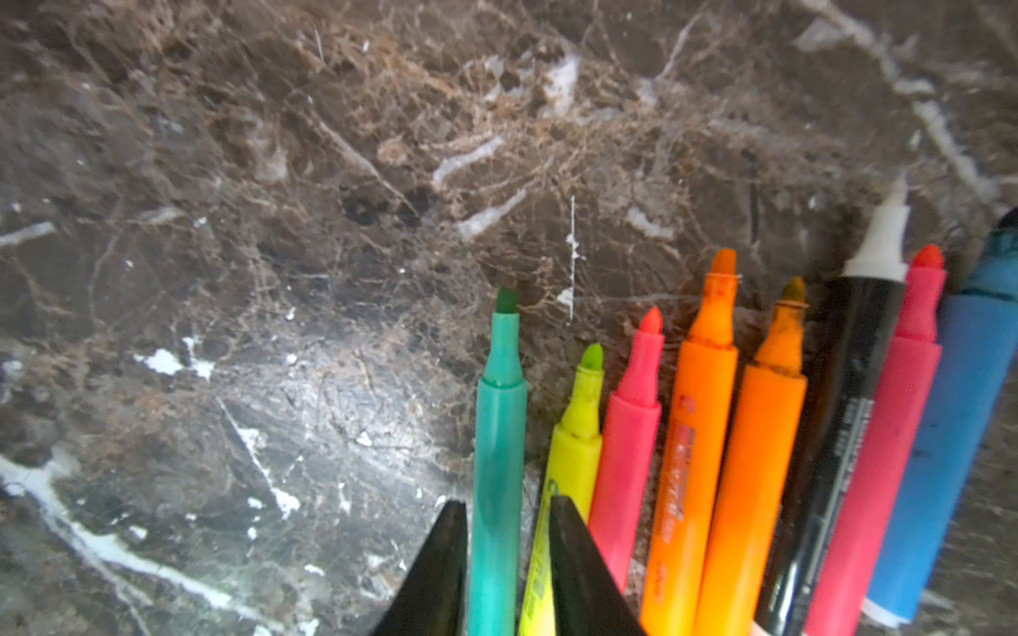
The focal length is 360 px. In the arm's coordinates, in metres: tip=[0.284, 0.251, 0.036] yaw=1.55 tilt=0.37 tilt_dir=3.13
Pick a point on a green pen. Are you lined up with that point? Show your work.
Green pen: pixel (499, 418)
Where the gripper would land: (509, 502)
Error right in the picture: about -0.002 m
Error up in the picture: about 0.023 m
Picture right, in the arm's axes = (cos(yaw), sin(yaw)) = (cos(1.55), sin(1.55)) = (0.021, 1.000)
Picture up, in the arm's axes = (-sin(yaw), cos(yaw)) = (-1.000, 0.021)
Move = error right * picture right + error up * picture up = -0.002 * (0.021, 1.000) + 0.023 * (-1.000, 0.021) = (-0.023, -0.002) m
New position = tip + move = (0.284, 0.251) + (-0.023, -0.002) = (0.261, 0.249) m
Distance to move = sqrt((-0.023)^2 + (-0.002)^2) = 0.023 m
Lined up (within 0.02 m)? 0.023 >= 0.02, so no
